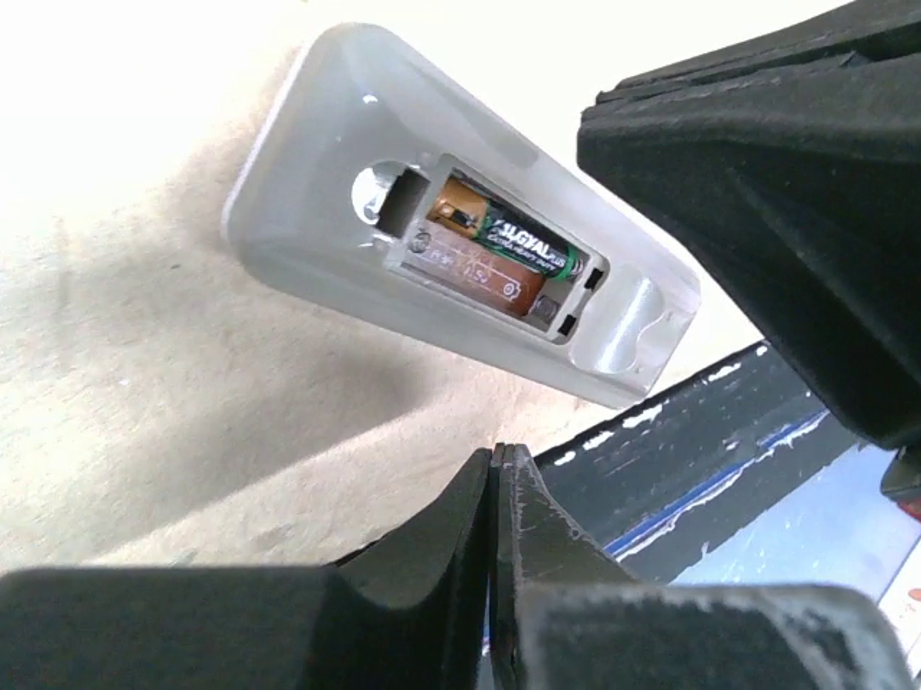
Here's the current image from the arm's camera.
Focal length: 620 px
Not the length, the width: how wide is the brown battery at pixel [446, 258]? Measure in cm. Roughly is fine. 1 cm
